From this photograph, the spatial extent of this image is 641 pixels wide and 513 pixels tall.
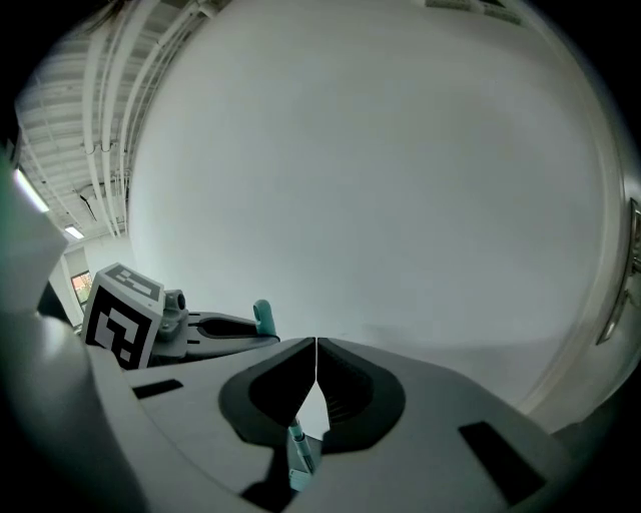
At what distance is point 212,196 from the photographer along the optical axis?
27.7 cm

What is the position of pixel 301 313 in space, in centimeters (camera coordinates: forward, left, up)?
(25.8, 3.3, -9.8)

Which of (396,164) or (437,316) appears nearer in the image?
(396,164)

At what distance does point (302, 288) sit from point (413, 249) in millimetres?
170

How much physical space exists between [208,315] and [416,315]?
0.270 metres

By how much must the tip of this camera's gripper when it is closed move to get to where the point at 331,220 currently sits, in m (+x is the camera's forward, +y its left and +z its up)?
(0.087, -0.021, 0.102)

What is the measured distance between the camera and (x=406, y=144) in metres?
0.132

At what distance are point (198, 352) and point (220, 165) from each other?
12.70 inches

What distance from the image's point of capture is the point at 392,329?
199mm

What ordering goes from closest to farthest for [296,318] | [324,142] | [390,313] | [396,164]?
1. [396,164]
2. [324,142]
3. [390,313]
4. [296,318]

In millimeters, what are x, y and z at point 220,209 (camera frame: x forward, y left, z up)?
(275, 208, 101)

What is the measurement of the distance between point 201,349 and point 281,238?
0.581 ft

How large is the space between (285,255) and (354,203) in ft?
0.428

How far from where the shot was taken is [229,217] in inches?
10.60

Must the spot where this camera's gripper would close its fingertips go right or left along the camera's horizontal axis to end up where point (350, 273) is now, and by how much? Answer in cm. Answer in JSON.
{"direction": "right", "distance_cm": 4.7}

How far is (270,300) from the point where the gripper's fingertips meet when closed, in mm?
199

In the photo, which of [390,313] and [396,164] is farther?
[390,313]

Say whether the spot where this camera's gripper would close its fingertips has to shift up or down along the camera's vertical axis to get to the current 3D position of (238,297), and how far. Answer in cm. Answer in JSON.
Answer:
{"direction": "down", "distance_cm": 3.8}

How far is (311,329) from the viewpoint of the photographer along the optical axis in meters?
0.259

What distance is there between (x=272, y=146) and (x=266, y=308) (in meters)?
0.230

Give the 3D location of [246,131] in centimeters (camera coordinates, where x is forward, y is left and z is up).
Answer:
(20.4, 12.9, 22.1)

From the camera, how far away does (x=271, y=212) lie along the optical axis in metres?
0.227

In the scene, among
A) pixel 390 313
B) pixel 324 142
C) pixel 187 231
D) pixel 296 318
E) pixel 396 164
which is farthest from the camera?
pixel 187 231

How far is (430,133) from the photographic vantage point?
0.385 feet

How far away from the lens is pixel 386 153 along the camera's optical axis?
14.5 centimetres

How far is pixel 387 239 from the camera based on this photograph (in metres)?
0.172

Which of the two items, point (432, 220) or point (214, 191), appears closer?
point (432, 220)
